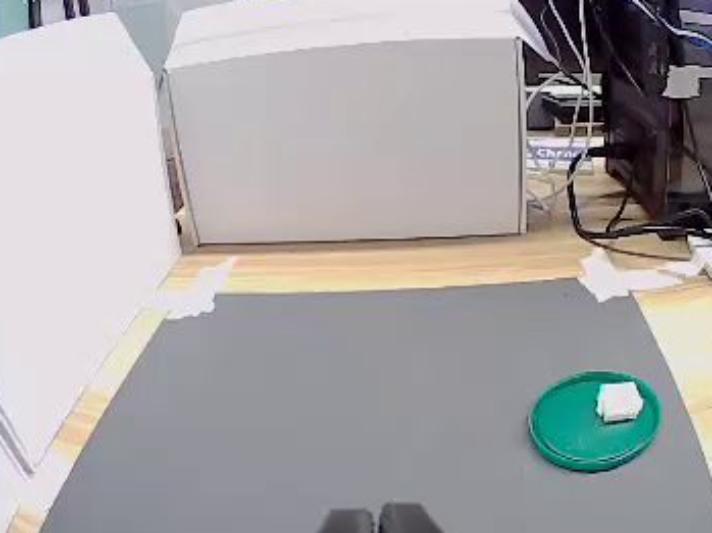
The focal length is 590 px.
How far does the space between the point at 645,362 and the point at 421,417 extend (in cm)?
16.1

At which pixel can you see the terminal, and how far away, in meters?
[619,403], 0.303 meters

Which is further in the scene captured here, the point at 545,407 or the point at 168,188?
the point at 168,188

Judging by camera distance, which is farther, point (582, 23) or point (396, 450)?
point (582, 23)

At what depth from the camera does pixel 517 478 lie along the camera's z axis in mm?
282

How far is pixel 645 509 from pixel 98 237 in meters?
0.439

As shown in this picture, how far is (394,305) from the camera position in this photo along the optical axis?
1.536 feet

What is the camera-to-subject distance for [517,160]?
51.6cm

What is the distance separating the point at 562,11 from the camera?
0.589 m

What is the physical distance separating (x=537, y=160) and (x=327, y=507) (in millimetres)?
570

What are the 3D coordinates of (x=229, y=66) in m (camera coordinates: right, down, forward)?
(-0.120, -0.185, 0.509)

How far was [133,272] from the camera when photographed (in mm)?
487

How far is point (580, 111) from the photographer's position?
0.847 m

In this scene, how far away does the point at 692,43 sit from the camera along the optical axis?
15.95 inches

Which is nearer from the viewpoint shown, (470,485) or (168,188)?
(470,485)

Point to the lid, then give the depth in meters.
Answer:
[578,440], 0.294 meters

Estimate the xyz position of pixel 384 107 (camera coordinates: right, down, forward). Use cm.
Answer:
(2.5, -14.2, 50.9)

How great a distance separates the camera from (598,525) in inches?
9.19

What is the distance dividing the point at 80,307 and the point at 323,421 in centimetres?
20.6
